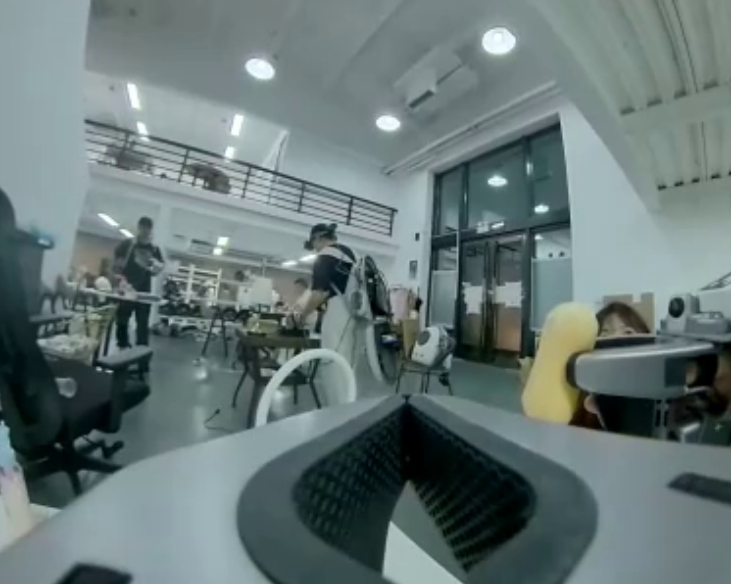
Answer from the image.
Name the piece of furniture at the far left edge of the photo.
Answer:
A black office chair
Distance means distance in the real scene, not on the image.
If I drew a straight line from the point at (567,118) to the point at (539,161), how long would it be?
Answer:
Best guess: 0.99 m.
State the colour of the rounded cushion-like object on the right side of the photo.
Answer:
It is yellow.
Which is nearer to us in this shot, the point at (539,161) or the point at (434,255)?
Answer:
The point at (539,161), by the look of it.
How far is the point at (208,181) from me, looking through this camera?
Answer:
Around 5.81 m.
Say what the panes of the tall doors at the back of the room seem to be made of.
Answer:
They seem to be made of glass.
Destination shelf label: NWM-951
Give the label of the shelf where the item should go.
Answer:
The item should go to the shelf labelled NWM-951.
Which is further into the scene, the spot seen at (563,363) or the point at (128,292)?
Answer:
The point at (128,292) lies farther out.
